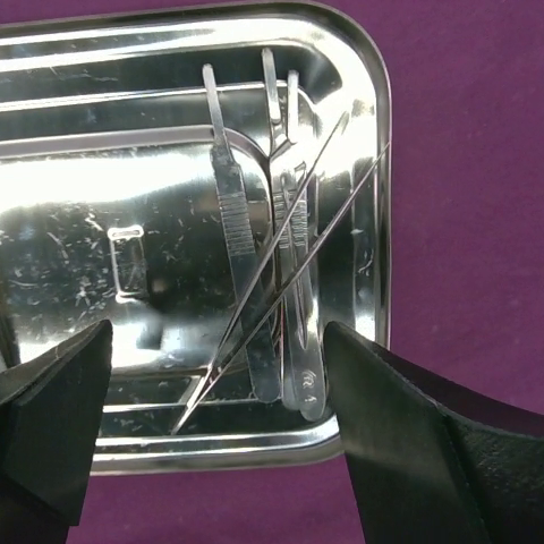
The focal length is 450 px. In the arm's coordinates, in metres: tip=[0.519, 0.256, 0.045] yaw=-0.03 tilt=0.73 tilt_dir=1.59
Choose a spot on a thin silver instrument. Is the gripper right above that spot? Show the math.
Thin silver instrument: at (229, 176)
Going straight down, the gripper lands at: (221, 317)
Offset right in the picture ≈ 0.002 m
Offset up in the picture ≈ 0.053 m
Picture right, in the arm's axes = (cos(yaw), sin(yaw)) = (cos(-0.03), sin(-0.03)) = (1.000, -0.030)
Picture up, in the arm's axes = (-sin(yaw), cos(yaw)) = (0.030, 1.000)
Move = offset right * picture right + offset up * picture up = 0.002 * (1.000, -0.030) + 0.053 * (0.030, 1.000) = (0.004, 0.053) m
Target = tip + move = (0.519, 0.256) + (0.004, 0.053) = (0.523, 0.309) m
Distance to move = sqrt(0.004^2 + 0.053^2) = 0.053 m
Lined up (within 0.02 m)? 0.053 >= 0.02, so no
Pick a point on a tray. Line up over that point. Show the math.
Tray: at (68, 133)
Going straight down, the gripper lands at: (221, 317)
Offset right in the picture ≈ -0.054 m
Offset up in the picture ≈ 0.067 m
Picture right, in the arm's axes = (cos(yaw), sin(yaw)) = (cos(-0.03), sin(-0.03)) = (1.000, -0.030)
Picture up, in the arm's axes = (-sin(yaw), cos(yaw)) = (0.030, 1.000)
Move = offset right * picture right + offset up * picture up = -0.054 * (1.000, -0.030) + 0.067 * (0.030, 1.000) = (-0.052, 0.069) m
Target = tip + move = (0.519, 0.256) + (-0.052, 0.069) = (0.467, 0.325) m
Distance to move = sqrt((-0.052)^2 + 0.069^2) = 0.086 m
Lined up already (within 0.02 m)? 0.086 >= 0.02, so no
